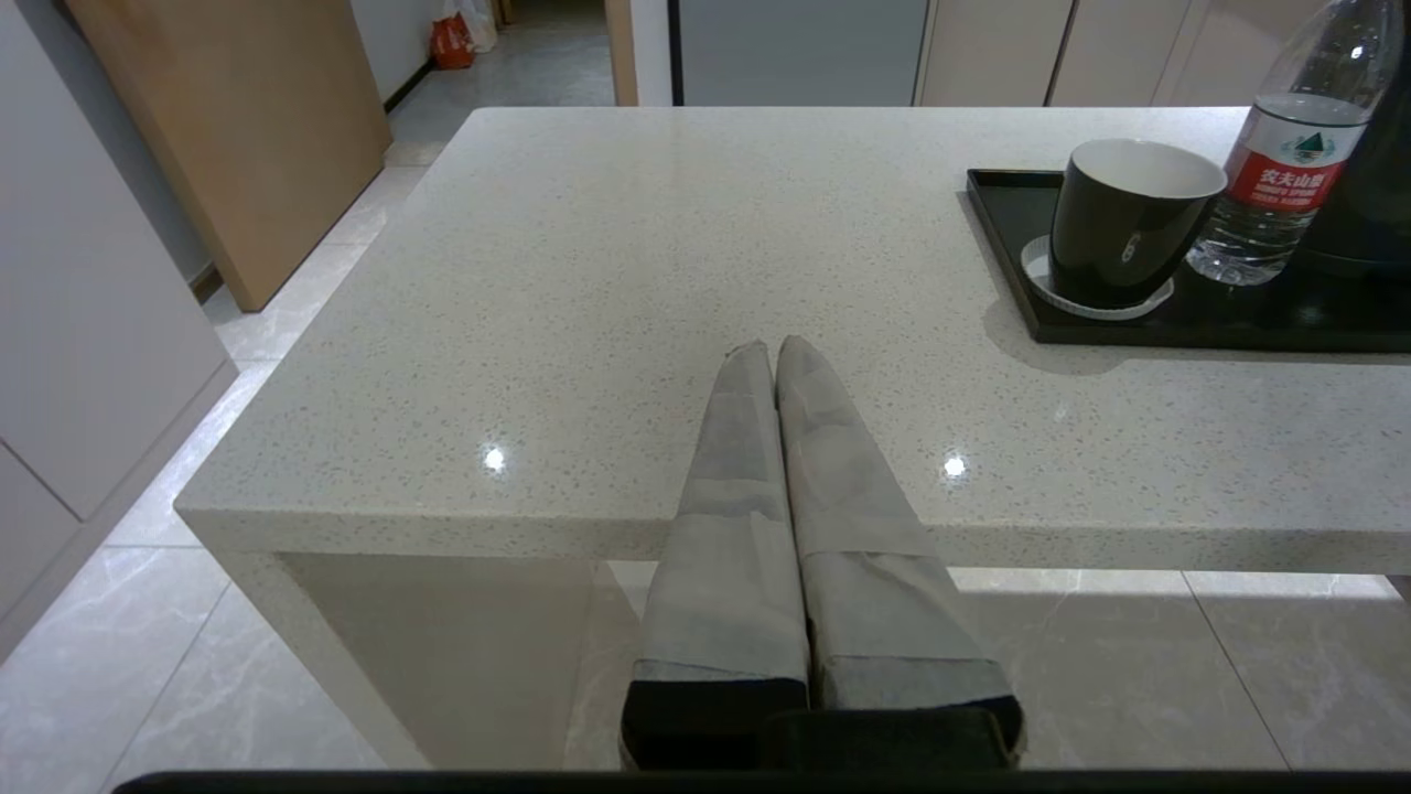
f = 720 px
**Question:** How far should the jaws open to grab the mug, in centimetres?
**Answer:** 8.5 cm

**Question:** Need depth of the mug from the camera. (in centimetres)
**Answer:** 43.9 cm

